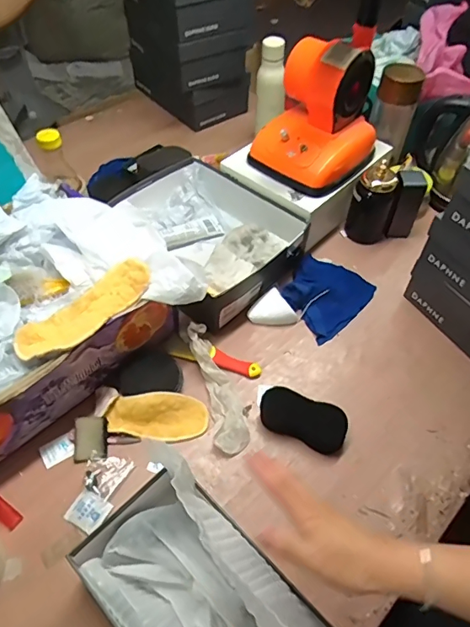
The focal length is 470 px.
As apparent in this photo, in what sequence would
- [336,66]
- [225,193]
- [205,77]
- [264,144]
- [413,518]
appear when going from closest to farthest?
[413,518] < [336,66] < [264,144] < [225,193] < [205,77]

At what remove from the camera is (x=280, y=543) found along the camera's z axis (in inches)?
15.89

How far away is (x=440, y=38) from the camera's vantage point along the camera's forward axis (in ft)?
3.200

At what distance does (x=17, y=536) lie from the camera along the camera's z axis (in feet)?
1.965

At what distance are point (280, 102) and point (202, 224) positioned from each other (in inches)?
14.33

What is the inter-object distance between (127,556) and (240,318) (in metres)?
0.420

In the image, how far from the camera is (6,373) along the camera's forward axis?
1.936 feet

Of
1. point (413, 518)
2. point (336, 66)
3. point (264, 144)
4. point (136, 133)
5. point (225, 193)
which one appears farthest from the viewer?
point (136, 133)

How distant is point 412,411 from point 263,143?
0.542 meters

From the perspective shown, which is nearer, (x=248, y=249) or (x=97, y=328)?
(x=97, y=328)

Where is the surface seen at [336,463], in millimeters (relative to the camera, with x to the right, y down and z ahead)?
(147, 217, 681)

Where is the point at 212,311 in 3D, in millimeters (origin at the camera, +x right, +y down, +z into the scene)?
(-36, -3, 761)

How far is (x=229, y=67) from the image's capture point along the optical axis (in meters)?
1.102

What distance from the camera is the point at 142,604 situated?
19.45 inches

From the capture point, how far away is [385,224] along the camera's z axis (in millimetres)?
940

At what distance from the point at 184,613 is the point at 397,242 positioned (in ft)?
2.504

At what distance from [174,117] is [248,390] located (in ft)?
2.610

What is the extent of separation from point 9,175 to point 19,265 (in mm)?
167

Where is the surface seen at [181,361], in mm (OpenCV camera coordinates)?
(-86, 77, 762)

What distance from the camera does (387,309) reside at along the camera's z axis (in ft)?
2.808

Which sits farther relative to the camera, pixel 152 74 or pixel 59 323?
pixel 152 74

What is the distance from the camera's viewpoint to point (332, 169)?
882 millimetres

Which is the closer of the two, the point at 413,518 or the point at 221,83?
the point at 413,518
